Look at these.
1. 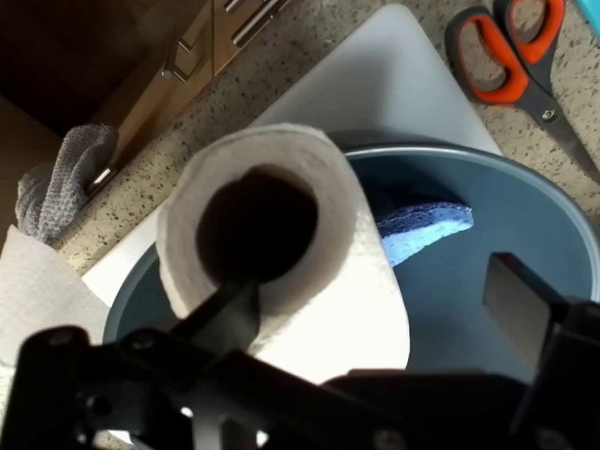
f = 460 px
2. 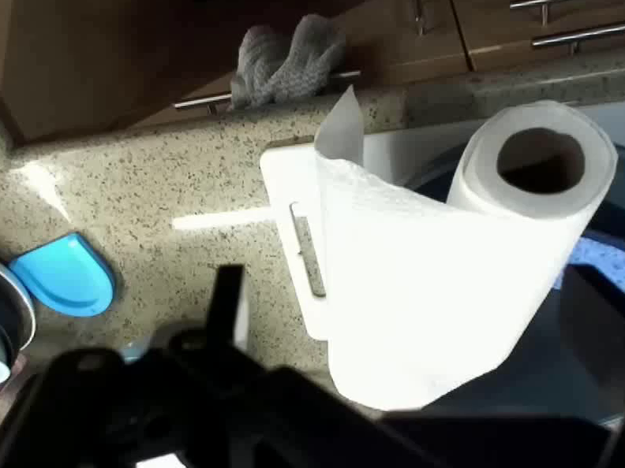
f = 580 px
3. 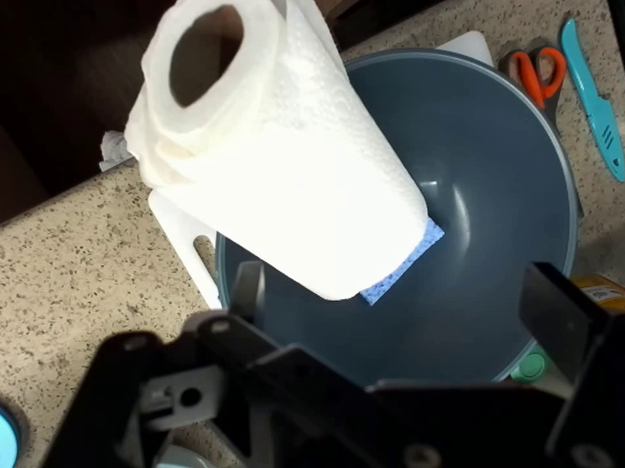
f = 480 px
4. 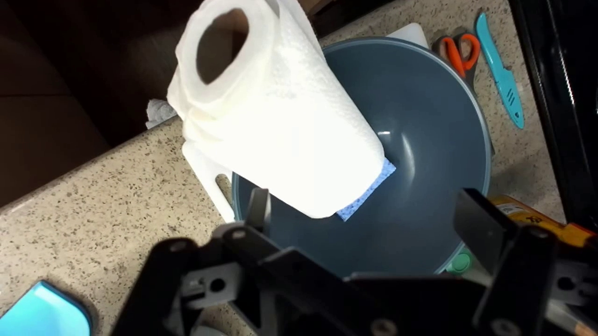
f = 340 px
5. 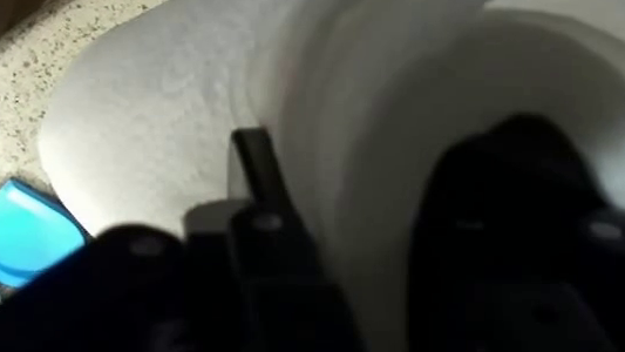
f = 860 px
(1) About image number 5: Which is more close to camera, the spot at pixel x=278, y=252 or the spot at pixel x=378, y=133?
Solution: The spot at pixel x=278, y=252 is the nearer one.
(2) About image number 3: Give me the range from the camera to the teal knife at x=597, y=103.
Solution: Roughly 52.3 centimeters.
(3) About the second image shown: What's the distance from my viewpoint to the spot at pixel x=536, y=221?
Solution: Maybe 30.1 centimeters.
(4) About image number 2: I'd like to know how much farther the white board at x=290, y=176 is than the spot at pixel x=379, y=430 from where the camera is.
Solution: Around 46.3 centimeters, I think.
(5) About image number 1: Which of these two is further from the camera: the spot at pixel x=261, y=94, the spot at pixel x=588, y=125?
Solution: The spot at pixel x=588, y=125 lies farther out.
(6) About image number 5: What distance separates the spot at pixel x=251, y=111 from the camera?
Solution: Roughly 17.7 centimeters.
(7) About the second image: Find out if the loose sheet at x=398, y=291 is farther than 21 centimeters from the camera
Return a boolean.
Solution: True
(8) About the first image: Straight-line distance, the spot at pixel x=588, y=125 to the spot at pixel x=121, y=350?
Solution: I'd say 38.7 centimeters.
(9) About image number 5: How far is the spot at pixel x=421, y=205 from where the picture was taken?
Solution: 15.9 centimeters, roughly.
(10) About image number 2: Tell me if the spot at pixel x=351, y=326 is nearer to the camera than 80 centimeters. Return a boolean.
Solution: True
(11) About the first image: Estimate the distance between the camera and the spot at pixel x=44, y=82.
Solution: The spot at pixel x=44, y=82 sits about 105.3 centimeters away.
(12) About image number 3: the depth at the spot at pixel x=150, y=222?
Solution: That's 44.3 centimeters.
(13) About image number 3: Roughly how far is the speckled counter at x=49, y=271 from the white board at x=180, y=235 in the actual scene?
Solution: roughly 12.1 centimeters
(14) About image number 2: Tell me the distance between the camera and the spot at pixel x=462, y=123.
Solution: It's about 50.2 centimeters away.
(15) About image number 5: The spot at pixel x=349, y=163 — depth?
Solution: Roughly 15.8 centimeters from the viewpoint.
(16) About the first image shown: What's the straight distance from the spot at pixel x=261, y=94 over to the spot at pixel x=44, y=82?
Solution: Looks like 97.2 centimeters.
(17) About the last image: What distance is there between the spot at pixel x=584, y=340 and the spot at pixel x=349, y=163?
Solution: It's about 6.4 centimeters.
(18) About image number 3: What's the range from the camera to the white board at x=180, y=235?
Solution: Looks like 44.6 centimeters.
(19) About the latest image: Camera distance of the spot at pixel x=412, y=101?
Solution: Estimated at 16.2 centimeters.
